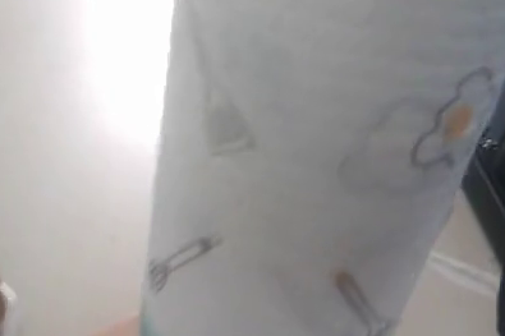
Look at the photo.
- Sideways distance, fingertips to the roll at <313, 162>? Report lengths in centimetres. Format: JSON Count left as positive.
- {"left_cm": -1.2}
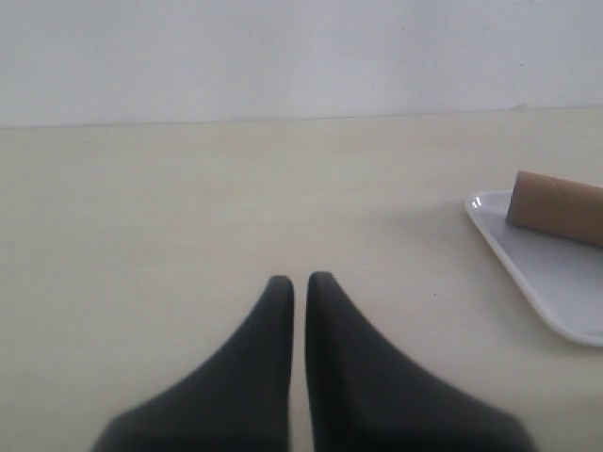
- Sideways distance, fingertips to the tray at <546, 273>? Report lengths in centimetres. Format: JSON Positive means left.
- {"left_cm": -20.3}
